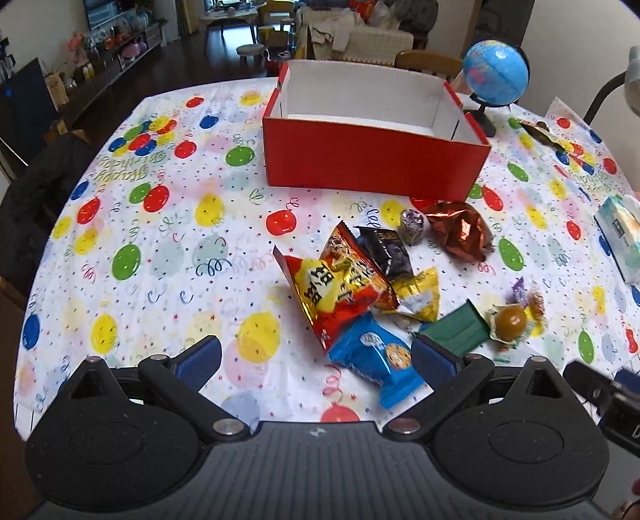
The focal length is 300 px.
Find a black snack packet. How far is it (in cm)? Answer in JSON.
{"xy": [385, 248], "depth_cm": 30.1}
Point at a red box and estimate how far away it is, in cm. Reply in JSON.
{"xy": [356, 127], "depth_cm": 29.8}
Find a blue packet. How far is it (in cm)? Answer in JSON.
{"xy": [367, 349], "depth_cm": 24.6}
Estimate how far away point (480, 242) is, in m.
0.30
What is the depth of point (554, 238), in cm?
37.3
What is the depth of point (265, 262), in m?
0.33
